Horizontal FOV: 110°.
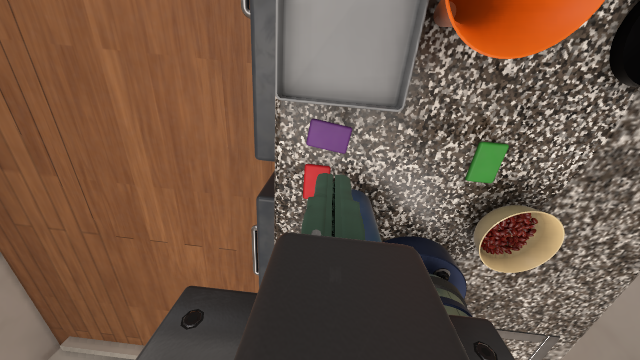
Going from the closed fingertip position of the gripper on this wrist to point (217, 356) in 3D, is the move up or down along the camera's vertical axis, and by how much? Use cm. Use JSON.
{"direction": "down", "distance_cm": 3.3}

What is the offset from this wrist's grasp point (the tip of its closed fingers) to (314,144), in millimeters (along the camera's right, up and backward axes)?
(-17, 54, -158)

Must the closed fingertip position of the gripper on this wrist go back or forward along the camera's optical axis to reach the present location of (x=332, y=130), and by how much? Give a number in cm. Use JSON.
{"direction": "forward", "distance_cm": 14.8}

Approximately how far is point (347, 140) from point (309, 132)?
0.055 meters

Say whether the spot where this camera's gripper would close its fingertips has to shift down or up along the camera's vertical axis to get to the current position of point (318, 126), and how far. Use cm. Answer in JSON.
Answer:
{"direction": "up", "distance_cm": 7.7}

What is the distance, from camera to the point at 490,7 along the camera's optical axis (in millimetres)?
212

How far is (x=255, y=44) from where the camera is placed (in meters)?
0.361

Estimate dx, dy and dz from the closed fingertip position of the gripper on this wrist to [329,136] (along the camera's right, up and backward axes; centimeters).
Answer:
(0.4, 6.4, -15.1)

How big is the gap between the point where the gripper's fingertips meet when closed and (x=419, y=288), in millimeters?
130

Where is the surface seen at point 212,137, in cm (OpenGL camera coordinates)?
(-62.9, 24.9, -132.8)

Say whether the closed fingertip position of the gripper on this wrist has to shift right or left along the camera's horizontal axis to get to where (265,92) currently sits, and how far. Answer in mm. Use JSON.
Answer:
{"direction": "left", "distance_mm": 103}

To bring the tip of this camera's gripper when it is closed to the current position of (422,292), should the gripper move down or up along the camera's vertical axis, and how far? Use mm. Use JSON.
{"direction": "down", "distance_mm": 16}

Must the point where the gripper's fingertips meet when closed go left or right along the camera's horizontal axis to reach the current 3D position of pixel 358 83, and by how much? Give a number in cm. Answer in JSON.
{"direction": "right", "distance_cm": 4.0}

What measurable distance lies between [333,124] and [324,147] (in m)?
0.035

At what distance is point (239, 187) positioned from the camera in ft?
4.769

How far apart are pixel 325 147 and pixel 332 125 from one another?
3.3 centimetres

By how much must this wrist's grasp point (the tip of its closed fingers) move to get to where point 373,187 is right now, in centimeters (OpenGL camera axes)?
(7.5, -0.9, -18.8)

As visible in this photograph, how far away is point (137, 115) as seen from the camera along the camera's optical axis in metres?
1.302

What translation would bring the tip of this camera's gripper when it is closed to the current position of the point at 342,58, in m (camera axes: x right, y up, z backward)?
(0.019, 0.155, -0.115)

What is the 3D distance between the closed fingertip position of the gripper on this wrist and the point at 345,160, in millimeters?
178
